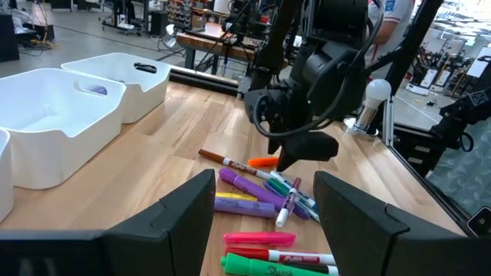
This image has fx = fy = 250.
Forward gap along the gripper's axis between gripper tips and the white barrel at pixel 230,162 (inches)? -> 11.0 inches
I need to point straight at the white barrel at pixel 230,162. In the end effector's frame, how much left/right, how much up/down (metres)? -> Left: 0.039 metres, then down: 0.120 metres
